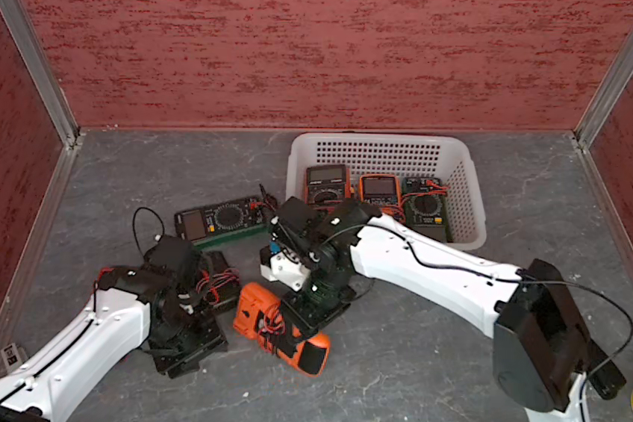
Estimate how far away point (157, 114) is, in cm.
124.0
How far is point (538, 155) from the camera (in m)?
1.198
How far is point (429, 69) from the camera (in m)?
1.142
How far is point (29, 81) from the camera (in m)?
1.116
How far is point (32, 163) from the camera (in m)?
1.126
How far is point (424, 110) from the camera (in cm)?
122.6
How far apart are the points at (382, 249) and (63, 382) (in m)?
0.337
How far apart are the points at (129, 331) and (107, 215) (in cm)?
55.8
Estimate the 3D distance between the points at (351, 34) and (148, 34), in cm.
40.3
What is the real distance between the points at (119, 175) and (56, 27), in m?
0.318
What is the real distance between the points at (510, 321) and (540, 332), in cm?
3.4
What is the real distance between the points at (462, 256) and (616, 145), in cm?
80.3
